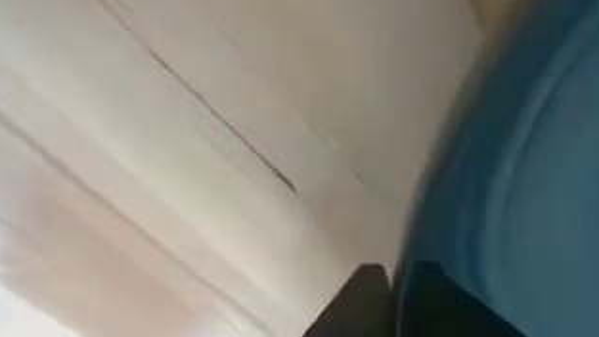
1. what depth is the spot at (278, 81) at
~10.7 centimetres
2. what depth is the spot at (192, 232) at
~12.9 centimetres
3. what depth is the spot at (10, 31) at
~10.1 centimetres
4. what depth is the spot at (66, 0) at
~9.8 centimetres
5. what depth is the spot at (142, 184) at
~12.1 centimetres
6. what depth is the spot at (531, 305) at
~13.3 centimetres
